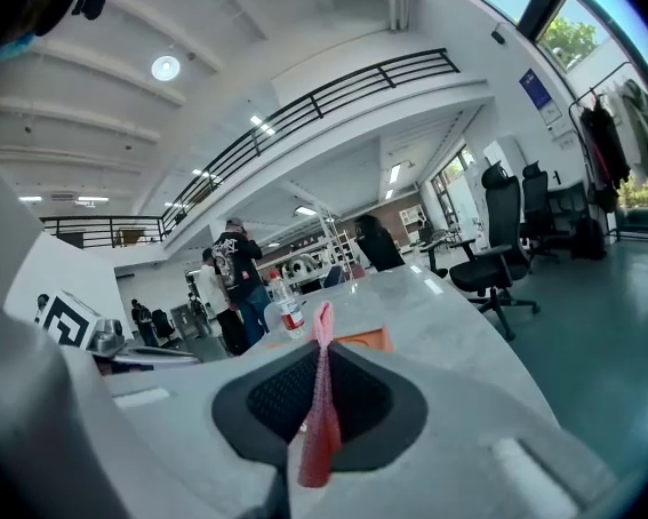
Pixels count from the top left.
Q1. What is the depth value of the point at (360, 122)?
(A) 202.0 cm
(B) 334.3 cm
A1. (A)

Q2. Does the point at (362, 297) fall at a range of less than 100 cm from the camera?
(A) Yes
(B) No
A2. (A)

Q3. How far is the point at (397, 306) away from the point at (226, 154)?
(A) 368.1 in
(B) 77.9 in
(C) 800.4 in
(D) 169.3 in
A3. (D)

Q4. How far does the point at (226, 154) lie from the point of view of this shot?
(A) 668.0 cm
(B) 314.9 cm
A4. (B)

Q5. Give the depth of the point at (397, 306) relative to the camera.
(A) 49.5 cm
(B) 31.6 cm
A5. (A)

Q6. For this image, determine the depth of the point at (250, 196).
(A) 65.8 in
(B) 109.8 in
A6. (B)

